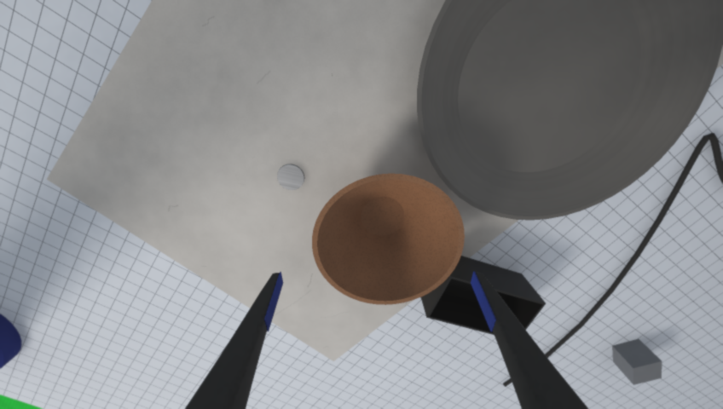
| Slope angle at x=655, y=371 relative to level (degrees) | 0 |
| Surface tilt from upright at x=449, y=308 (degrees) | 0 |
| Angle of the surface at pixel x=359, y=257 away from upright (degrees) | 38 |
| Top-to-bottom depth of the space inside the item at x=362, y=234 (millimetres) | 46 |
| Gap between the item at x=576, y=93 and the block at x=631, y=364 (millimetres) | 202 |
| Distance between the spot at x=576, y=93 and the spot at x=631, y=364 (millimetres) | 285 |
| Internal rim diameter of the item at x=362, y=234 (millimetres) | 100 |
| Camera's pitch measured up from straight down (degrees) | 24 |
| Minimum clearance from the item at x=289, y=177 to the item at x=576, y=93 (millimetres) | 95 |
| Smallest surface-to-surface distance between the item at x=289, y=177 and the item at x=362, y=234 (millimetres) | 38 |
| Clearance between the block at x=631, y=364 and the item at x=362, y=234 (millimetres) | 248 |
